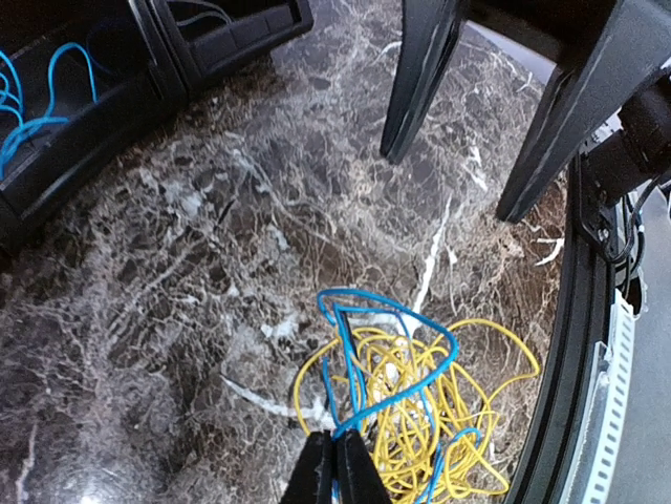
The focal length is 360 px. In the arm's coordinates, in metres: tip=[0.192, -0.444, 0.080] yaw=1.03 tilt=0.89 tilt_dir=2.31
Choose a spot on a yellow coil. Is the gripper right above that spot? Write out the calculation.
Yellow coil: at (394, 362)
Where the gripper would land: (286, 430)
Gap right in the image ≈ 0.055 m
Gap up in the image ≈ 0.032 m
Image right, in the arm's axes = (cos(yaw), sin(yaw)) = (cos(1.03), sin(1.03)) = (0.515, 0.857)
Image up, in the arm's axes = (-sin(yaw), cos(yaw)) = (-0.857, 0.515)
Move = gap right × image right + gap up × image up = 0.055 × (0.515, 0.857) + 0.032 × (-0.857, 0.515) = (0.001, 0.064) m
New position = tip + move = (0.192, -0.444) + (0.001, 0.064) = (0.193, -0.380) m
Length of the move = √(0.001² + 0.064²) = 0.064 m
Lined up (within 0.02 m)? 0.064 ≥ 0.02, so no
